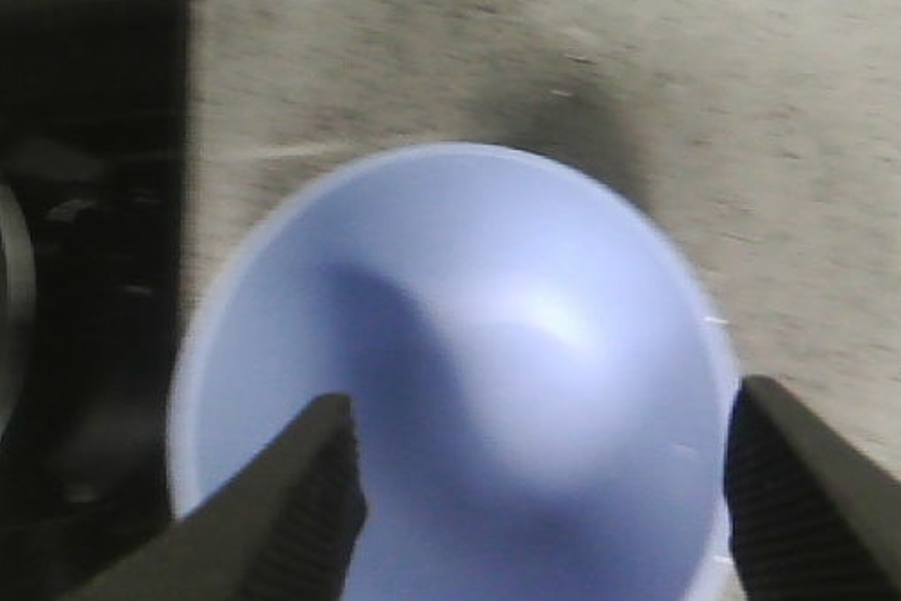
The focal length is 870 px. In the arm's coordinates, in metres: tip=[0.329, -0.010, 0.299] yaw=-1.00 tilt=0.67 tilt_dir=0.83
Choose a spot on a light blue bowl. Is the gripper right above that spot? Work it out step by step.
Light blue bowl: at (522, 338)
Spot straight below the gripper: (649, 455)
Offset right in the image ≈ -0.042 m
Offset up in the image ≈ 0.038 m
Image right, in the arm's axes = (cos(yaw), sin(yaw)) = (cos(-1.00), sin(-1.00)) = (0.540, -0.841)
Image up, in the arm's axes = (-sin(yaw), cos(yaw)) = (0.841, 0.540)
Move = offset right × image right + offset up × image up = -0.042 × (0.540, -0.841) + 0.038 × (0.841, 0.540) = (0.009, 0.056) m
Goal = tip + move = (0.329, -0.010) + (0.009, 0.056) = (0.338, 0.046) m
Distance to move = √(0.009² + 0.056²) = 0.057 m
Lined up (within 0.02 m)? 0.057 ≥ 0.02, so no
